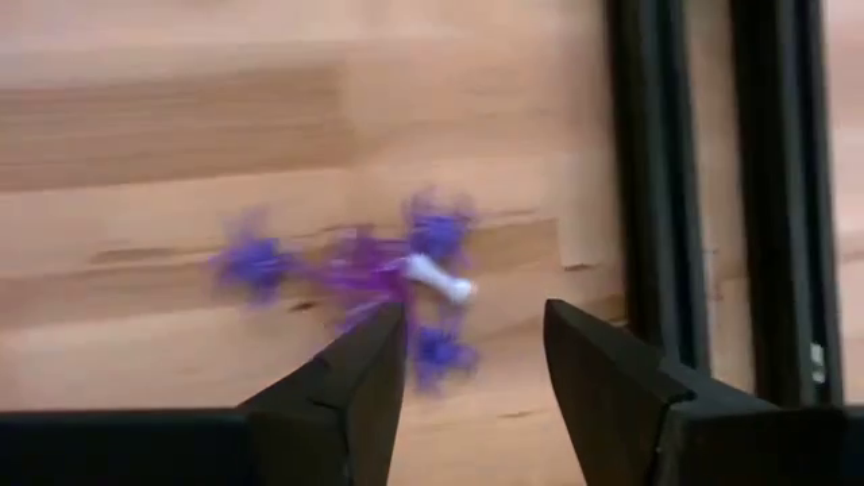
Measured against the claw, the whitish bone-shaped trinket @ (440, 280) lies left.
Straight-line range from the fingertips to the black frame rail @ (654, 161): 93 millimeters.
The whitish bone-shaped trinket @ (440, 280) has a depth from the camera of 157 millimeters.
